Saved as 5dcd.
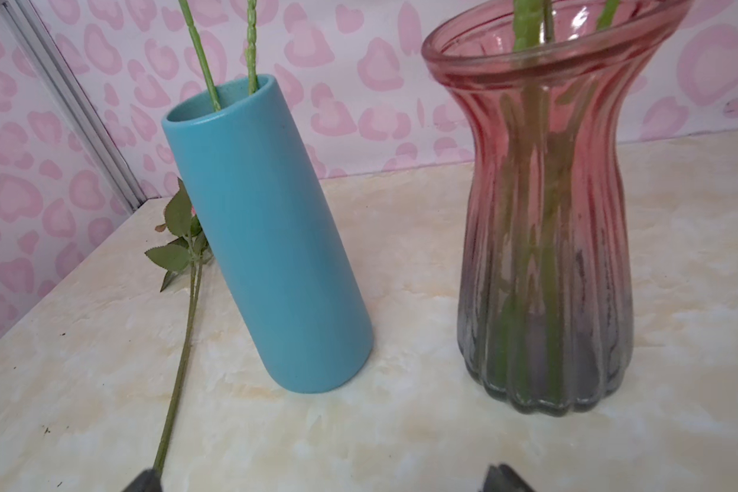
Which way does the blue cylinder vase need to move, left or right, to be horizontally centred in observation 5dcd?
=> right
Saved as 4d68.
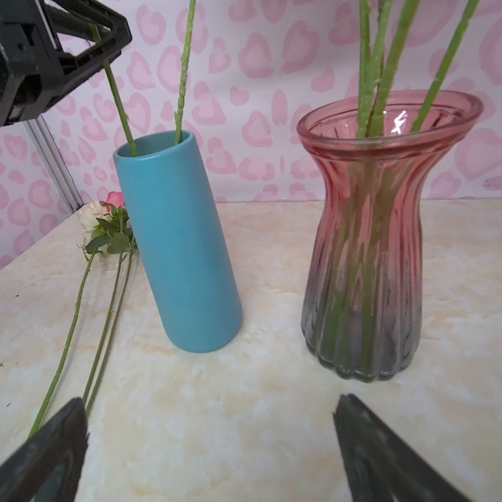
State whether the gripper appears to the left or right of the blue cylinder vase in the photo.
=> right
